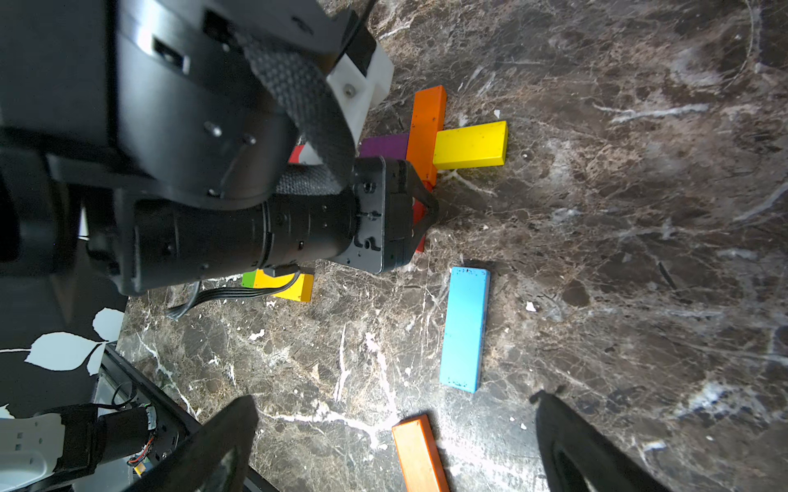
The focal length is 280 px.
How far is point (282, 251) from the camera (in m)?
0.14
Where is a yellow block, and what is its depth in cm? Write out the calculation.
Location: (472, 146)
Edge pixels: (435, 148), (506, 143)
Apparent span = √((506 - 435)² + (148 - 143)²) = 71 px
Actual span ≈ 6.0 cm
Depth = focal length × actual span / apparent span = 280 × 6.0 / 71 = 23.7 cm
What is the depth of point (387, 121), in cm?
30.7
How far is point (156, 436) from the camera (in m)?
0.43
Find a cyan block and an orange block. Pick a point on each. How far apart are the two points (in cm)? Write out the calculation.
Cyan block: pixel (469, 284), depth ≈ 21.8 cm
Orange block: pixel (417, 449), depth ≈ 21.8 cm
Gap across the image ≈ 12.8 cm
Depth gap = 21.8 - 21.8 = 0.0 cm
Straight-line distance = √(gap across the image² + depth gap²) = √(12.8² + 0.0²) = 12.8 cm
